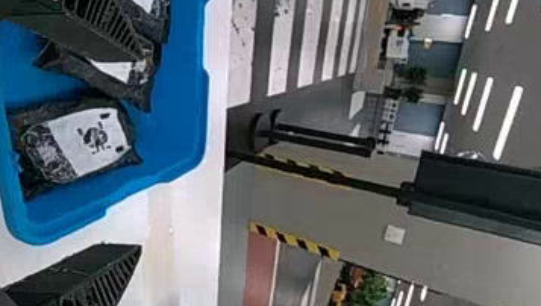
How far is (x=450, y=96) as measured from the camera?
10.628m

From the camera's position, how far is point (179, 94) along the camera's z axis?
400mm

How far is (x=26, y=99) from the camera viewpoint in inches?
10.98

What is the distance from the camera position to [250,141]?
259.3 centimetres

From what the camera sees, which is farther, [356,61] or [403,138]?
[403,138]

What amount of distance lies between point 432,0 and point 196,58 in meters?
10.610

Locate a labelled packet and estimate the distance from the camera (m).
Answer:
(79, 146), 0.297 m

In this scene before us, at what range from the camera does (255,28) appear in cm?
224.8

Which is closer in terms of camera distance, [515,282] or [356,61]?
[515,282]

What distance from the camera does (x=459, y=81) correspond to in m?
10.109

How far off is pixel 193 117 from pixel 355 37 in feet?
18.178

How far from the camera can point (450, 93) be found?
1061.4cm

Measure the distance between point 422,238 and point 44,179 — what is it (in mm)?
2484

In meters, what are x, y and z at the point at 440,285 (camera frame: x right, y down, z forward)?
(1.214, 0.952, 2.366)

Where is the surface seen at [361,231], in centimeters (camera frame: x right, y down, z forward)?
(68.5, 59.1, 249.5)

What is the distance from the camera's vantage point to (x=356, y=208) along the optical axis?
8.091 feet

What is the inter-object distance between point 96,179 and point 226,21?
0.346 metres

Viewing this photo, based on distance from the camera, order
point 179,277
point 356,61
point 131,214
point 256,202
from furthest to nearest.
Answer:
point 356,61 > point 256,202 > point 179,277 > point 131,214
